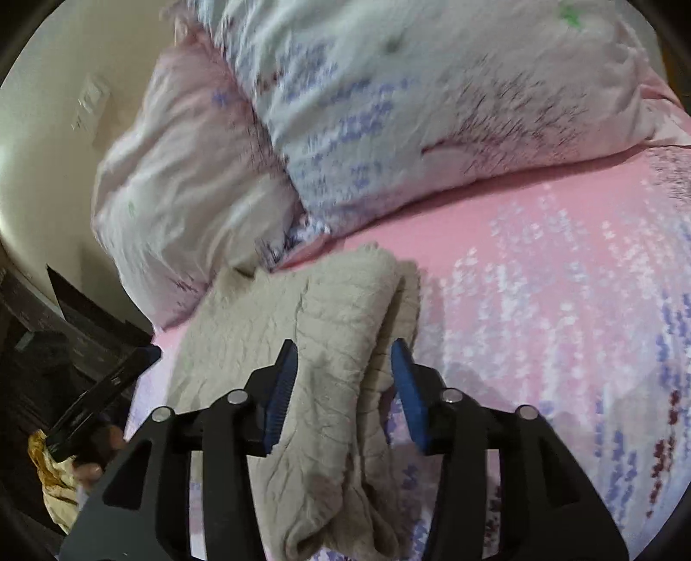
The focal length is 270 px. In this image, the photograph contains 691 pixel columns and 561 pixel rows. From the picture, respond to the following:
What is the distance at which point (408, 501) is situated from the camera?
103 millimetres

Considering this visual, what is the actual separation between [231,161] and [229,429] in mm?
273

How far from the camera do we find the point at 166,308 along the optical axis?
419 mm

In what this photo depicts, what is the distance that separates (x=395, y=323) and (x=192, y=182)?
26.2cm

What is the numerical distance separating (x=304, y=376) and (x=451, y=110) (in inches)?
7.61

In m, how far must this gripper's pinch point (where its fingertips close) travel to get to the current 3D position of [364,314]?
0.024

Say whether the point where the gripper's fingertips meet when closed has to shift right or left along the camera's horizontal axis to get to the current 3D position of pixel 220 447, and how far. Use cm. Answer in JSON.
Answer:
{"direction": "left", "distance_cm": 3.3}

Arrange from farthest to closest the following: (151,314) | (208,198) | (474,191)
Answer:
1. (151,314)
2. (208,198)
3. (474,191)

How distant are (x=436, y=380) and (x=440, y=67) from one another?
0.180 m

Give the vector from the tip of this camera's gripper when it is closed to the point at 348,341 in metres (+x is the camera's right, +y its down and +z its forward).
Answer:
(0.001, -0.006, 0.005)

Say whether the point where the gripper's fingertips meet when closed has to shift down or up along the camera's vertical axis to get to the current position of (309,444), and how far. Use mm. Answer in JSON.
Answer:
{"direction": "down", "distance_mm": 45}

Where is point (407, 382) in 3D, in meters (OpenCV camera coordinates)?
(0.023, 0.036, 0.089)

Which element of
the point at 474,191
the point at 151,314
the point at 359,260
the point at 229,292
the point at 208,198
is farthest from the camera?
the point at 151,314

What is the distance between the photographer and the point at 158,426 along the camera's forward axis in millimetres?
56

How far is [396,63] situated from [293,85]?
8.9cm

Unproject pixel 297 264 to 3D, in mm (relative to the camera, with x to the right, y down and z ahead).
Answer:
(-53, -21, 300)

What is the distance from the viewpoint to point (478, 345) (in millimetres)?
132

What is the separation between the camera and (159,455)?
4.6 cm

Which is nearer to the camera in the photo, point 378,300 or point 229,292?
point 378,300

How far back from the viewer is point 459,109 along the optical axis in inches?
5.47

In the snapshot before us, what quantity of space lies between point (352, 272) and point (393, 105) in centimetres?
12.2

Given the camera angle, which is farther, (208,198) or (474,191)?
(208,198)

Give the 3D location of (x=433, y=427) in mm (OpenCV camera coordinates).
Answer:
(26, 43, 67)

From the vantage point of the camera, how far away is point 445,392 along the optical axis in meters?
0.077

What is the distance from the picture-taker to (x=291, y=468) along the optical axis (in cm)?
11.4

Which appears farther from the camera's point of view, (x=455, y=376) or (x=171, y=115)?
(x=171, y=115)

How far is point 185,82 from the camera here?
193 mm
